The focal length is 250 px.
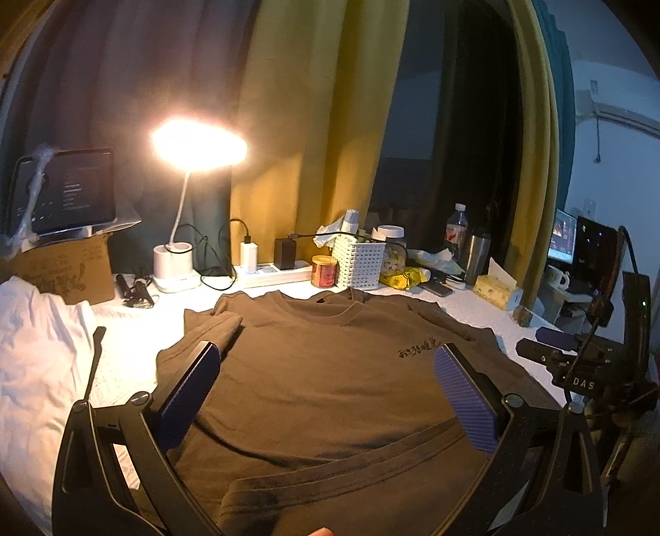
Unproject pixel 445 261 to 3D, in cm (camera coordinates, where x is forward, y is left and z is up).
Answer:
(64.5, -31.9, 2.9)

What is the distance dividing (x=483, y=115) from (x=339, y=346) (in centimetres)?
123.8

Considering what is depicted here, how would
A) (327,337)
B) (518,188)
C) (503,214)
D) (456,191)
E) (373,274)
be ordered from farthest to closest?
(456,191) > (503,214) > (518,188) > (373,274) > (327,337)

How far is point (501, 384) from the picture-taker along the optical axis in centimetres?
28.8

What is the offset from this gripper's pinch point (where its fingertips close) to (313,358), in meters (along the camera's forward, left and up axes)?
(0.214, 0.022, -0.088)

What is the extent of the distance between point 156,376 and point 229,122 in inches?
18.56

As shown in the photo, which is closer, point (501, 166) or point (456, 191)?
point (501, 166)

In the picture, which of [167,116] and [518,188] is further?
[518,188]

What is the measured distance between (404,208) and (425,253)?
49.0 centimetres

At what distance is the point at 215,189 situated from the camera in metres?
0.482

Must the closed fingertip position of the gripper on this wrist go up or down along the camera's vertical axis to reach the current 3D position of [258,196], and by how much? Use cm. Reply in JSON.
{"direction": "up", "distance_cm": 19.9}

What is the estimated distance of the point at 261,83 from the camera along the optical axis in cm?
39.6

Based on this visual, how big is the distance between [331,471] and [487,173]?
1248 mm

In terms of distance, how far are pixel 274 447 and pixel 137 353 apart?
232mm

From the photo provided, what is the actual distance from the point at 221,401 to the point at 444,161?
1.262 meters

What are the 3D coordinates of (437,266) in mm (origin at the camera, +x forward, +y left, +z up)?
(645, -293, 14)

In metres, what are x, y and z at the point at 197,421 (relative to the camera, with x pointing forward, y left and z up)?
(0.202, 0.136, -0.155)

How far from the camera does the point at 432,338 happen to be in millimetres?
404

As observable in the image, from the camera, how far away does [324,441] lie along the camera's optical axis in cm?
21.5

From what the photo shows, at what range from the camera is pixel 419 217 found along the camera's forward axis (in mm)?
1049

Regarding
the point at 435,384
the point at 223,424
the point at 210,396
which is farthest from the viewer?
the point at 435,384

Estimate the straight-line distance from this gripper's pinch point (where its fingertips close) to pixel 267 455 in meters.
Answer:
0.159

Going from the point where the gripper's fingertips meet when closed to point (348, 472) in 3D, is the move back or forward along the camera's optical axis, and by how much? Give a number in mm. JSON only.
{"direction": "forward", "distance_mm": 50}

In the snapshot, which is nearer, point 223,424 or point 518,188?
point 223,424

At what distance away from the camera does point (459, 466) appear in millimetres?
182

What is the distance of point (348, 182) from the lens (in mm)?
560

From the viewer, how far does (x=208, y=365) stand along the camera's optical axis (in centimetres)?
9.2
